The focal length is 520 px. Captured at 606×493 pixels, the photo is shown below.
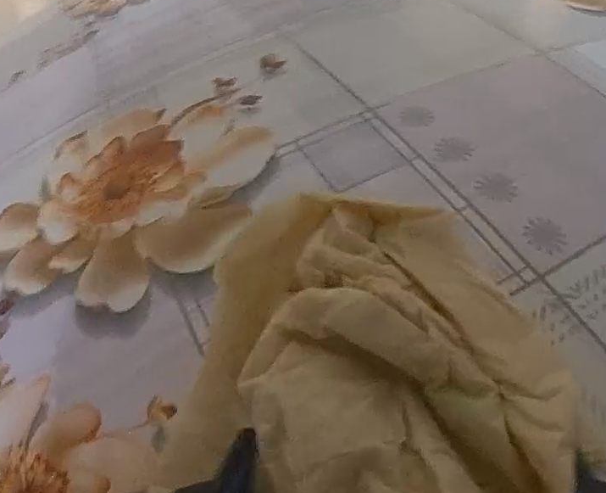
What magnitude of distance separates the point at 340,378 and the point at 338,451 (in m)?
0.015

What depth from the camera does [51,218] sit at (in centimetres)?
20.2

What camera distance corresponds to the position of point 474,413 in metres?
0.089

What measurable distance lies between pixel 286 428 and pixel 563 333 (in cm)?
8.4

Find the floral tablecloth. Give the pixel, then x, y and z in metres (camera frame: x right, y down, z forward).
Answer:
[481, 100], at (0.073, -0.063, 0.205)

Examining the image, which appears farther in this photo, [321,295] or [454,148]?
[454,148]

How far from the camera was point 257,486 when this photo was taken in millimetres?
97

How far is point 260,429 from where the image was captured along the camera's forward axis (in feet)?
0.321

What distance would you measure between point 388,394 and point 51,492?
0.103 metres

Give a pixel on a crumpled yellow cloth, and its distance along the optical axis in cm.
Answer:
[397,439], 8.8 cm

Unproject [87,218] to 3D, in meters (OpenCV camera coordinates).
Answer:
(-0.086, -0.013, 0.196)

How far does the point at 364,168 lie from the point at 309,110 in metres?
0.046

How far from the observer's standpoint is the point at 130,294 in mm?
166

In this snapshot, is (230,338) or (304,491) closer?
(304,491)

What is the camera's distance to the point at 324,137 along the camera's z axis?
0.665 ft

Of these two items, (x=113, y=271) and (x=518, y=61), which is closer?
(x=113, y=271)

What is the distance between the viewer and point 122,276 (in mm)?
172

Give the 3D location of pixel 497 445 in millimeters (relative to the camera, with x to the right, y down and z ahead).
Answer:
(35, 36, 86)

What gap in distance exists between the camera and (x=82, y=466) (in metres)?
0.129
